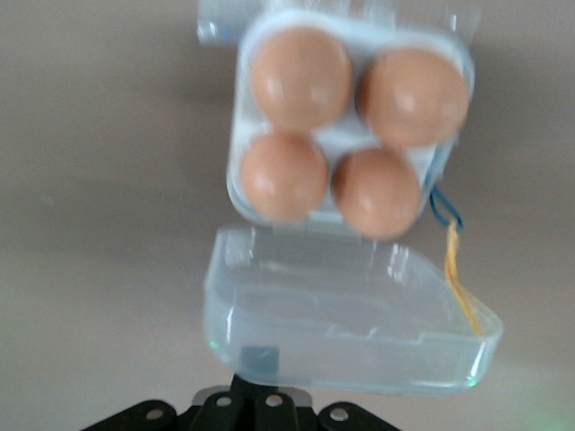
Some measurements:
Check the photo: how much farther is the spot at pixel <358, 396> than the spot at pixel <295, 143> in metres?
About 0.184 meters further away.

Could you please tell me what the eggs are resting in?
An open plastic container

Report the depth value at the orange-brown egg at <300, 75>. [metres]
0.144 meters from the camera.

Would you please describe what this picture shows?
A slightly blurry view from above shows four brown eggs in an open plastic container with blue and yellow ties at its side, on a plain greyish surface, with a black gripper at the bottom edge.

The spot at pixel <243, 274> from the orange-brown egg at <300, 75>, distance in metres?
My estimate is 0.122 meters.

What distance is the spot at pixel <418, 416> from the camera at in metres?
0.382 meters.

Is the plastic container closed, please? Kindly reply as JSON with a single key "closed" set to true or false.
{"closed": false}

